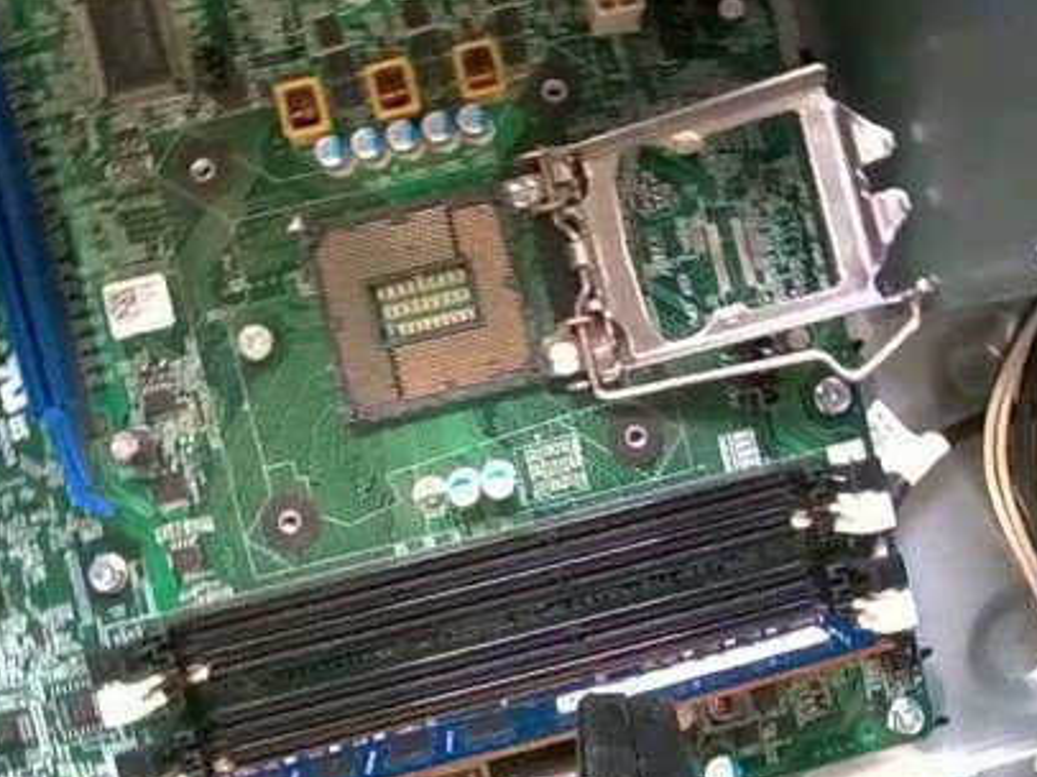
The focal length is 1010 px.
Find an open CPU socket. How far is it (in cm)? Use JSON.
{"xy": [407, 302], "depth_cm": 21.1}
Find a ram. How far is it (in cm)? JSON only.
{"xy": [374, 762], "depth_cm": 19.3}
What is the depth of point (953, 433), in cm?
22.0
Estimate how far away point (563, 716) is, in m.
0.194
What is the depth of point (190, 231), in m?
0.208
